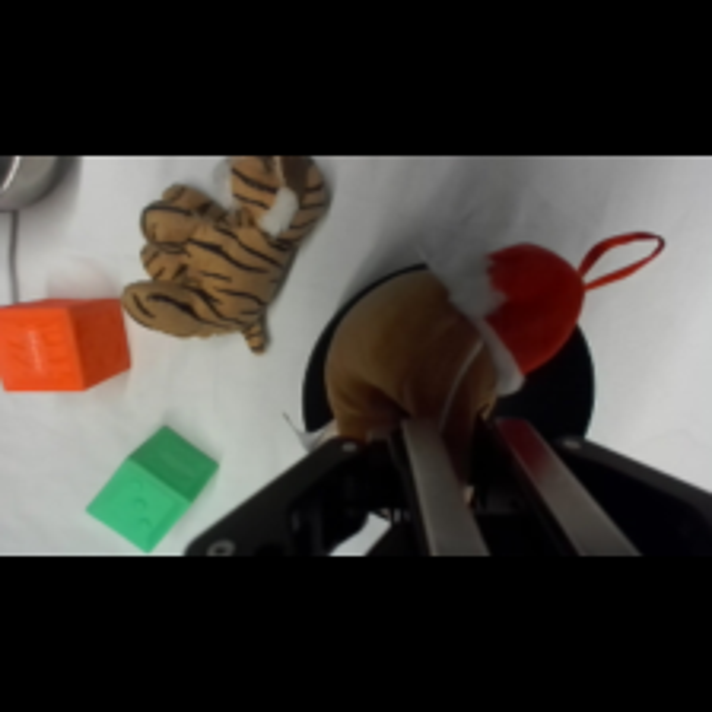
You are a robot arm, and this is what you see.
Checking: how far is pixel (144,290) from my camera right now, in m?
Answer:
0.202 meters
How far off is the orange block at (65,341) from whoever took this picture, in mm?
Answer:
241 millimeters
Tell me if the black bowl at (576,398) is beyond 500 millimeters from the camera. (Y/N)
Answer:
N
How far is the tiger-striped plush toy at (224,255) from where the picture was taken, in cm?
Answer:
21.6 centimeters
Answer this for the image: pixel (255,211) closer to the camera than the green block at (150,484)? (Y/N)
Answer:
Y
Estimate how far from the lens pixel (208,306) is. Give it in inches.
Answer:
8.8 inches
